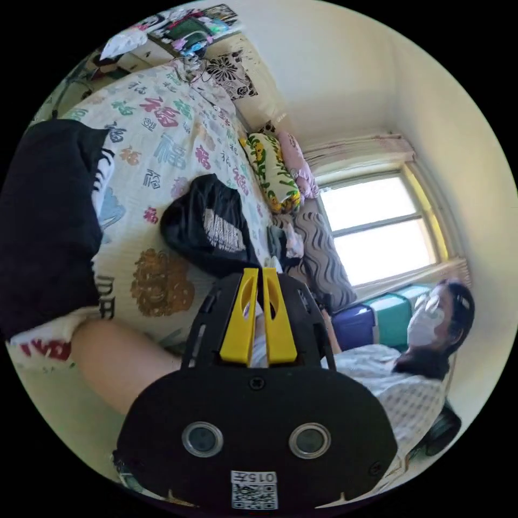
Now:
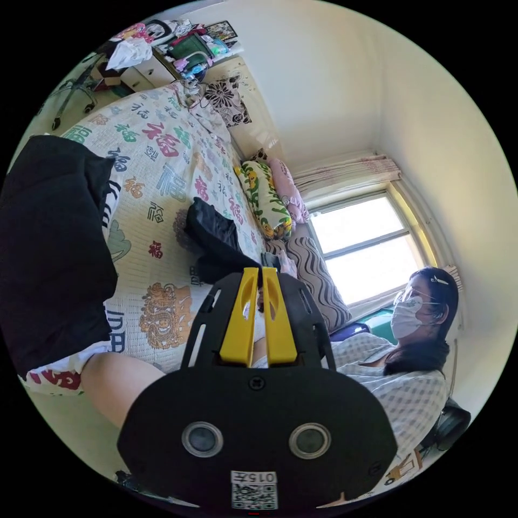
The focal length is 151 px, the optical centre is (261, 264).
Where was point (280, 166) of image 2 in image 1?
[289, 139]
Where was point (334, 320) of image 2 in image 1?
[339, 299]
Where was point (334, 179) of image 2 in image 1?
[346, 155]
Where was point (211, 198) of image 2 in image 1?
[214, 167]
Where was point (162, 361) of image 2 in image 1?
[153, 330]
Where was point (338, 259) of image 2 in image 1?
[346, 237]
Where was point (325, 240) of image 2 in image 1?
[334, 217]
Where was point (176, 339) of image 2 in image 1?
[169, 307]
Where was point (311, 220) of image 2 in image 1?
[320, 195]
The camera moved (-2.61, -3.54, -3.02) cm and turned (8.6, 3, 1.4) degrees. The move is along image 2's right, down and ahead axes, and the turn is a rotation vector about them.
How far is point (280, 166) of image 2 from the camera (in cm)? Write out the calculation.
Same point in image 1: (289, 139)
Lens distortion: too large to triangulate
Estimated depth ≈ 177.8 cm
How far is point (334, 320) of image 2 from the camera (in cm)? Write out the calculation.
Same point in image 1: (339, 299)
Lens distortion: too large to triangulate
Estimated depth ≈ 135.1 cm
